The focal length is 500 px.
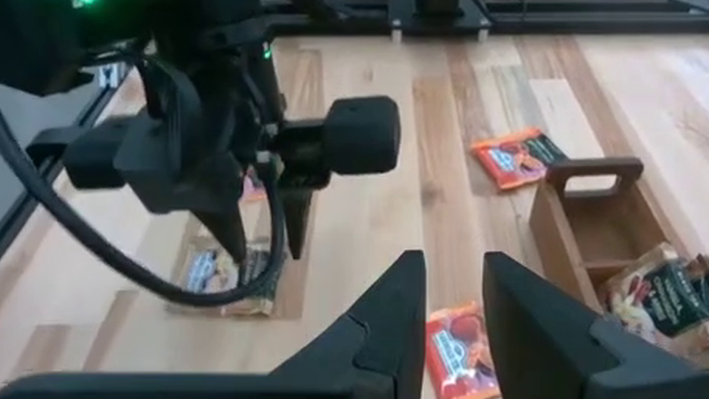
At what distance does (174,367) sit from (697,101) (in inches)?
21.51

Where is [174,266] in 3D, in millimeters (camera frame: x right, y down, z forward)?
(-131, 49, 387)

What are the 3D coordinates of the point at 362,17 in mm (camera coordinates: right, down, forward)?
(11, -226, 620)

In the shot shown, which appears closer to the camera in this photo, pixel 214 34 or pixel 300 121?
pixel 214 34

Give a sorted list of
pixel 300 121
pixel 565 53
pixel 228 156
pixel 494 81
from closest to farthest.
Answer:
pixel 228 156 < pixel 300 121 < pixel 494 81 < pixel 565 53

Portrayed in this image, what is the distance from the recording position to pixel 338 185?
438 mm

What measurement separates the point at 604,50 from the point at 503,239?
0.346m

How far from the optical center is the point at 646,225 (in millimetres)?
337

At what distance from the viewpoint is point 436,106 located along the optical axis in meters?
0.513

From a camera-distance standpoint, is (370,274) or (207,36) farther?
(370,274)

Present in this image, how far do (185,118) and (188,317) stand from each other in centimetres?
17.6

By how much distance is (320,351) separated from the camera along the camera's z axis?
0.214 ft

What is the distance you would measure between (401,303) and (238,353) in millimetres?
279

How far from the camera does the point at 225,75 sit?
25.2 centimetres

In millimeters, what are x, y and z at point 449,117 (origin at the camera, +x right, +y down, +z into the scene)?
(96, -83, 499)

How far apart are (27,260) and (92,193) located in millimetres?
73

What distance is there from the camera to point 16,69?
191mm

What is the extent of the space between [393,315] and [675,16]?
27.87 inches

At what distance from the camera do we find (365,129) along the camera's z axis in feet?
0.861

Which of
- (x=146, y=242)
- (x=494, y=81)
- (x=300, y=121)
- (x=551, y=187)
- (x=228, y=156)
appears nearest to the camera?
(x=228, y=156)

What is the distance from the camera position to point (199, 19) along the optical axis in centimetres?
24.0

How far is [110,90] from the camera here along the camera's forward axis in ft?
1.846
